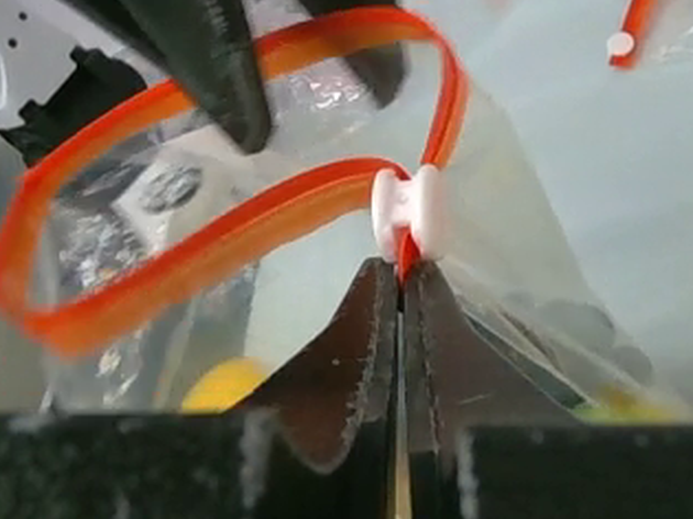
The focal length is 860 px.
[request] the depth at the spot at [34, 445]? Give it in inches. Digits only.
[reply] 1.7
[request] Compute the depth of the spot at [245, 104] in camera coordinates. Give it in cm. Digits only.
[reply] 18.8
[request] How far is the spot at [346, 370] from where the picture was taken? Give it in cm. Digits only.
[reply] 10.6
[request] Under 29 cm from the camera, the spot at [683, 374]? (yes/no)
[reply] no
